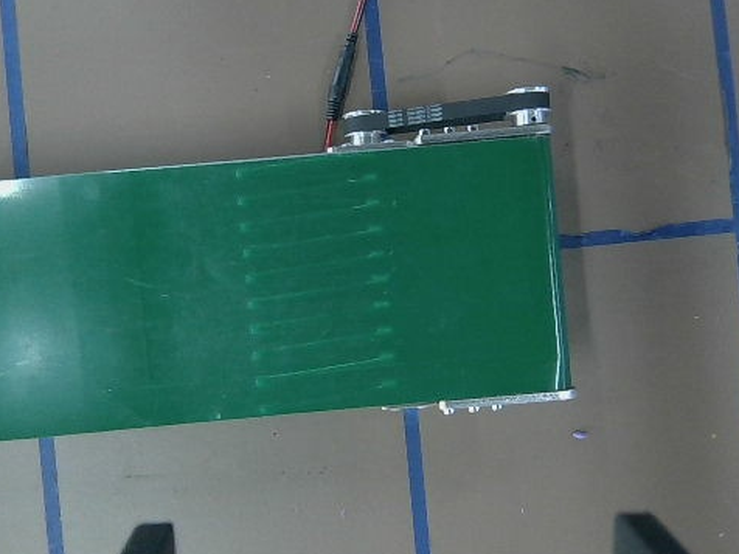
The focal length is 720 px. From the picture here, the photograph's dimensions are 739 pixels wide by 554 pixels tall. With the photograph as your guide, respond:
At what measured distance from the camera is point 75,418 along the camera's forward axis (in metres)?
0.408

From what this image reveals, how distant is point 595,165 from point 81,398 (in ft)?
1.192

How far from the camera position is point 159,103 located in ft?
1.558

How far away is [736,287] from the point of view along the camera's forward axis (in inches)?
19.92

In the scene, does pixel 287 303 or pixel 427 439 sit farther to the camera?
pixel 427 439

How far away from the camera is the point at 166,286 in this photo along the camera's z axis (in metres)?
0.413

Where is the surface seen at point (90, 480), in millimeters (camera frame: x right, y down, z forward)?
(-187, 137, 476)

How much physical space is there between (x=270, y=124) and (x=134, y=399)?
0.655 feet

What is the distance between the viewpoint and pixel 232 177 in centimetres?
41.4

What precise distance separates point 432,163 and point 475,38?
123mm

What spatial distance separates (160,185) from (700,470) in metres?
0.407

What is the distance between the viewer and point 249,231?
41.6 cm

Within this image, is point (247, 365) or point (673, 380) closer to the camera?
point (247, 365)

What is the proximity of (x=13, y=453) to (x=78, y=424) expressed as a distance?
10.1 cm

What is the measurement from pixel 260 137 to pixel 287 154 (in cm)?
2.2

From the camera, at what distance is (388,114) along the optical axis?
442 millimetres

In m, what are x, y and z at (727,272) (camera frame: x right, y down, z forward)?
(0.246, -0.003, 0.505)

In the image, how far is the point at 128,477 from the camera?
1.567 feet

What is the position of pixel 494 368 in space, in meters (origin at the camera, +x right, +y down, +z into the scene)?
(0.073, 0.054, 0.425)

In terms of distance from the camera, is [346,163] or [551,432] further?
[551,432]

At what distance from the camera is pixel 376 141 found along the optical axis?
44.4 cm
